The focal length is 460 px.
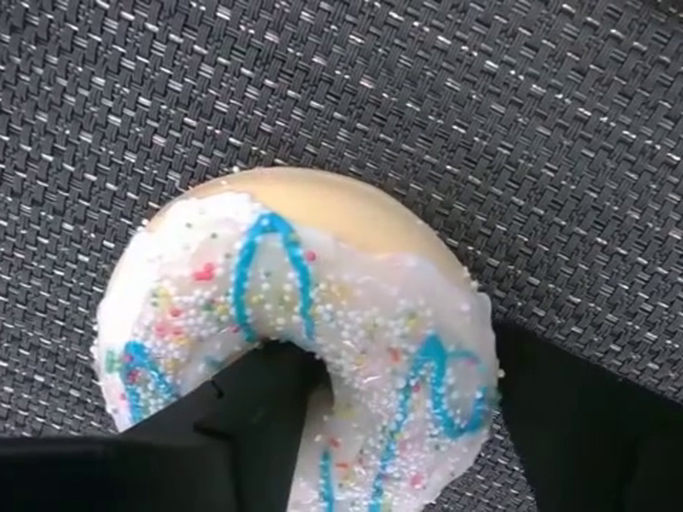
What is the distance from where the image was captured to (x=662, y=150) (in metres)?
0.090

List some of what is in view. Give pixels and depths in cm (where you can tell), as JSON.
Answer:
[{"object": "iced ring wall", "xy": [433, 376]}, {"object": "cream donut", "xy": [285, 270], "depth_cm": 8.3}]

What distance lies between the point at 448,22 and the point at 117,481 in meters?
0.088

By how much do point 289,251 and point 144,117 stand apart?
0.048 m

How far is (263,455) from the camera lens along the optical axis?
70 millimetres

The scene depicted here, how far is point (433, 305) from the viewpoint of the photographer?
3.27 inches

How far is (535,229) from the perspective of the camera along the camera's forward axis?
99 mm

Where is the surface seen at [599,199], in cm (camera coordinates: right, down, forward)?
(5.4, -1.2, 9.5)

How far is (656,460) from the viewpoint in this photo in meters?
0.054

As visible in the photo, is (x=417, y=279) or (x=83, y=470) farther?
(x=417, y=279)

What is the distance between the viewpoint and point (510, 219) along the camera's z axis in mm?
99

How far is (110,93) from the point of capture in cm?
10.0

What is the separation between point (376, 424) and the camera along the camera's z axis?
8.9 cm

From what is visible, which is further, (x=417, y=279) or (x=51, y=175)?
(x=51, y=175)

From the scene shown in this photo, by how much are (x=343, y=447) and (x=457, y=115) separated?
70mm

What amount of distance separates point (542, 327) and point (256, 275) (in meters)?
0.068

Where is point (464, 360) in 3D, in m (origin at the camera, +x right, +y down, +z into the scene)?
(0.023, 0.019, 0.085)

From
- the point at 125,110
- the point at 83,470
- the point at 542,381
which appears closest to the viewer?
the point at 83,470
